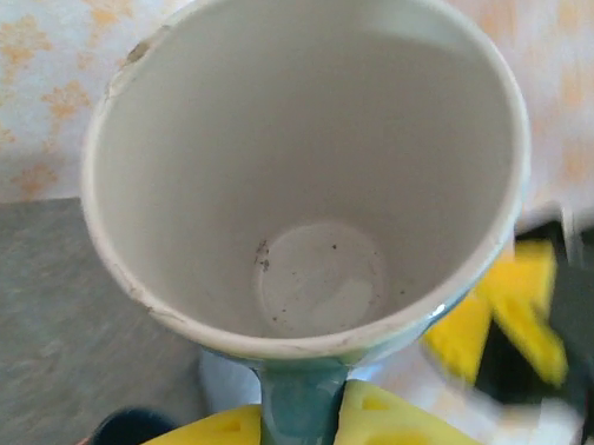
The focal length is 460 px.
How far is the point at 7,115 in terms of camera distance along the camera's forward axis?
1.672 feet

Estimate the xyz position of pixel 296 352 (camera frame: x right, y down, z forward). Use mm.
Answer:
(0, 17, 60)

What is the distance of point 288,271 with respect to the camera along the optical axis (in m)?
0.137

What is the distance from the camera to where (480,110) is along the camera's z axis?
8.8 cm

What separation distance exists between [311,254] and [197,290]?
0.042 m

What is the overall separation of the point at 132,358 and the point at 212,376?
9.8 centimetres

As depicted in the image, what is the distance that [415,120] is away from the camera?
106 millimetres

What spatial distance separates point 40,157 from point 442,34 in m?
0.605

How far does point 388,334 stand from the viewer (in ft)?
0.201

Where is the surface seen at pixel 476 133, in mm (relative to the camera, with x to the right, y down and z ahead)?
(35, -17, 90)

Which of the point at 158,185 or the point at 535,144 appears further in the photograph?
the point at 535,144

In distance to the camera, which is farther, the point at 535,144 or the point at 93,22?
the point at 535,144

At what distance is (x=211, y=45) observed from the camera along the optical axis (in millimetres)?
100

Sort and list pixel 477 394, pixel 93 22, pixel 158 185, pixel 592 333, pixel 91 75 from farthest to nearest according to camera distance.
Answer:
pixel 91 75 → pixel 93 22 → pixel 477 394 → pixel 592 333 → pixel 158 185

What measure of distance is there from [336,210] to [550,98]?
1.876 ft

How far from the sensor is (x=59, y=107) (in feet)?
1.796

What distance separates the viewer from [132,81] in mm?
90

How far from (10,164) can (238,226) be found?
54.7cm

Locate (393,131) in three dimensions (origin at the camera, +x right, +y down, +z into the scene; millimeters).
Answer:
(23, -22, 112)

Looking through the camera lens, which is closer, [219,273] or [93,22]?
[219,273]

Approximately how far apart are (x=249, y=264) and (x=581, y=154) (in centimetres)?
58.5

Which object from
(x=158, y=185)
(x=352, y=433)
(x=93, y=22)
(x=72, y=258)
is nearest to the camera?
(x=352, y=433)

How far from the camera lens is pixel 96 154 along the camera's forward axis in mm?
79
